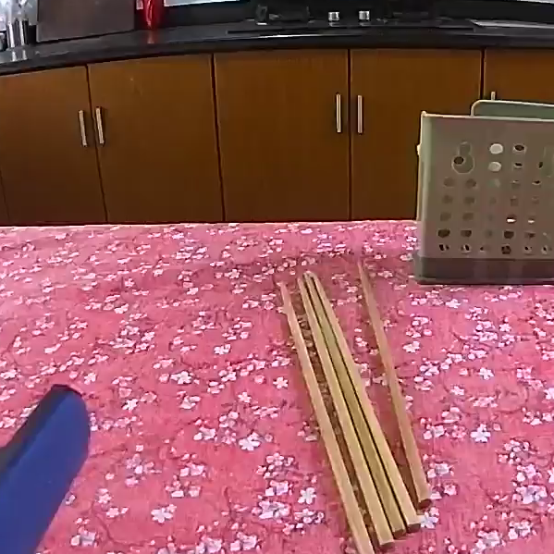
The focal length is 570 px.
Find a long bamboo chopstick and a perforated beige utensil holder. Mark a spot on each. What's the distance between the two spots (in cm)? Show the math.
Long bamboo chopstick: pixel (309, 374), depth ≈ 35.7 cm
Perforated beige utensil holder: pixel (498, 174), depth ≈ 43.4 cm
Gap in the image plane ≈ 20.1 cm
Depth gap = 43.4 - 35.7 = 7.7 cm
Total distance = sqrt(gap in the image plane^2 + depth gap^2) = sqrt(20.1^2 + 7.7^2) = 21.5 cm
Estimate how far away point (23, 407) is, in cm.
31.8
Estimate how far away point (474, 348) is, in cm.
38.3
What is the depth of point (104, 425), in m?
0.31
